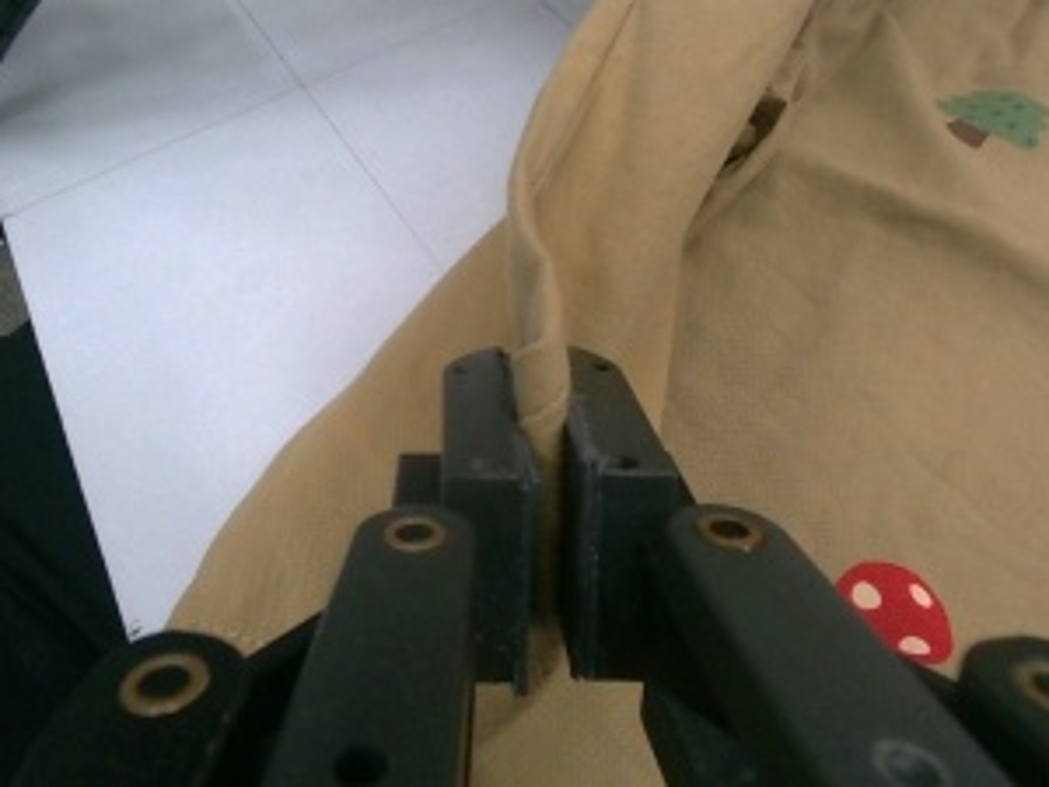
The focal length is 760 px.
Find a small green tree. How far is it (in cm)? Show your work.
Location: (1008, 113)
Edge pixels: (952, 116), (1042, 122)
Size in the image = sqrt((1042 - 952)^2 + (122 - 116)^2) = 90 px
Actual size ≈ 2.5 cm
Distance = focal length * actual size / size in the image = 760 * 2.5 / 90 = 21.1 cm
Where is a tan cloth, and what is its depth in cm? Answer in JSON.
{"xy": [889, 306], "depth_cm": 18.8}
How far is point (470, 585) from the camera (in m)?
0.064
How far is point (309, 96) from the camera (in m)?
0.262
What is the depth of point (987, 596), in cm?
14.9
